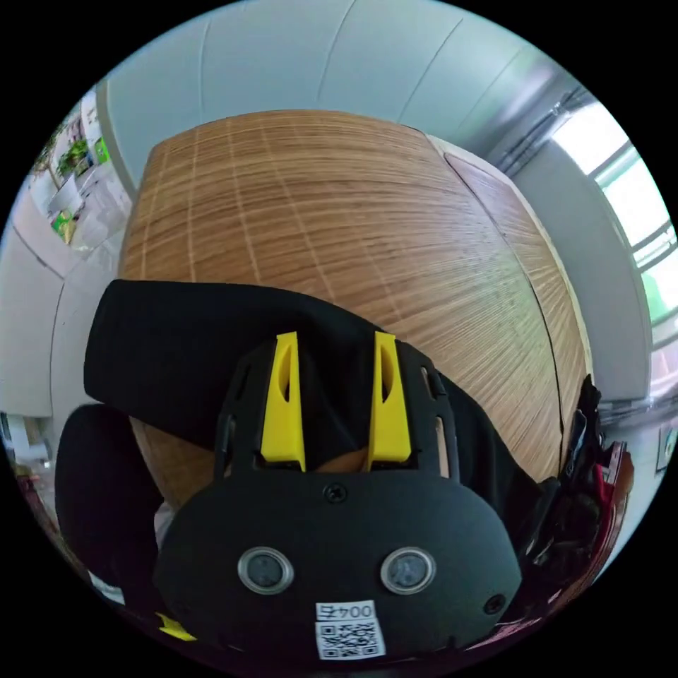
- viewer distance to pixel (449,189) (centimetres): 28.8
